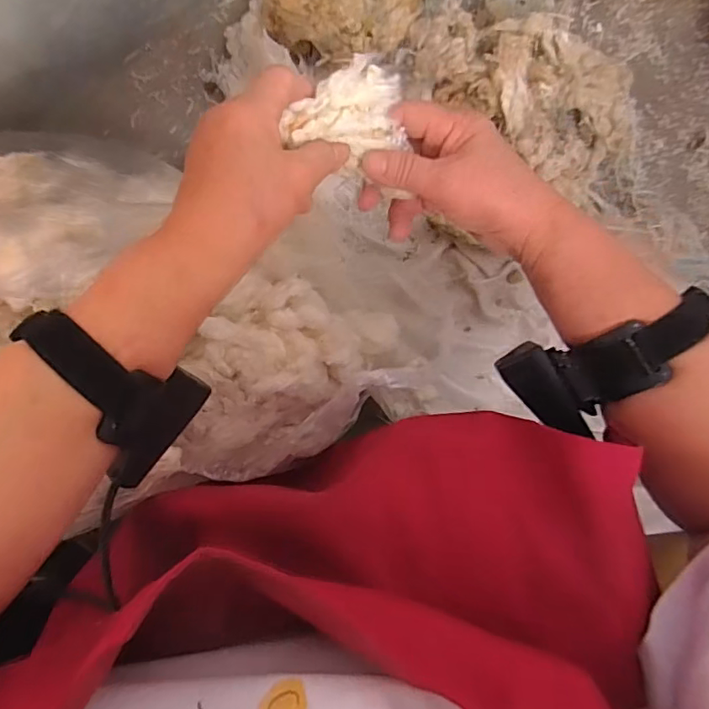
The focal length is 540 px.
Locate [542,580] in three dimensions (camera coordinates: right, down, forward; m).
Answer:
(0.074, 0.090, 0.224)

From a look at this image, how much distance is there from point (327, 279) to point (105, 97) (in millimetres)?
299

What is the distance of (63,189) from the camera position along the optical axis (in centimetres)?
38.9

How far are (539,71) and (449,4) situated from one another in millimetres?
100

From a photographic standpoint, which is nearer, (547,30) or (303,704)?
(303,704)

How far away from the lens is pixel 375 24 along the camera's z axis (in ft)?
1.569

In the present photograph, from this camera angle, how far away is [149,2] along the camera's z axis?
1.477 feet

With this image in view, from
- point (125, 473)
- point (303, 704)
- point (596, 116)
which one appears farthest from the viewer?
point (596, 116)

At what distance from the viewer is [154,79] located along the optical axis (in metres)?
0.516

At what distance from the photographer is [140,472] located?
0.300m

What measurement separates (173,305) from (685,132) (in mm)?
565

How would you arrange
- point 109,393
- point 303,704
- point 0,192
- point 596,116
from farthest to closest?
point 596,116, point 0,192, point 109,393, point 303,704

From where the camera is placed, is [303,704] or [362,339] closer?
[303,704]

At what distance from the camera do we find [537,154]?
49.6 cm

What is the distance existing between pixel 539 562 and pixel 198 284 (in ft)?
0.625

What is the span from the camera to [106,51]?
18.47 inches

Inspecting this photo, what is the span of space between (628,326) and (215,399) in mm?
266

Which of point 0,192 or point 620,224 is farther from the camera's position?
point 620,224

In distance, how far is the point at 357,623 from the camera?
0.674 ft

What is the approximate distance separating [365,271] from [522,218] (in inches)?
11.12

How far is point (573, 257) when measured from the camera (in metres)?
0.296

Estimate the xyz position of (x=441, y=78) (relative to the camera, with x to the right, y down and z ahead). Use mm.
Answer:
(77, -247, 470)

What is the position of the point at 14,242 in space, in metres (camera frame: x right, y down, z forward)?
(-0.194, -0.064, 0.295)
